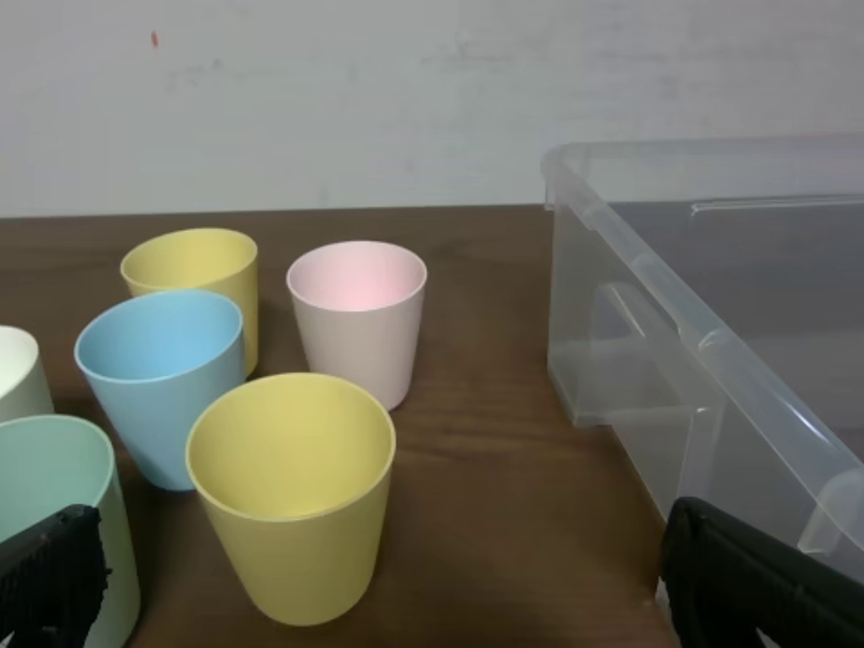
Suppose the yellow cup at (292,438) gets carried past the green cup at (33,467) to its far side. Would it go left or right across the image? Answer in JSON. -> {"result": "left"}
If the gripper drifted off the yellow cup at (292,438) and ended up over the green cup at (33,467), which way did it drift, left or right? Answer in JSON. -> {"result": "left"}
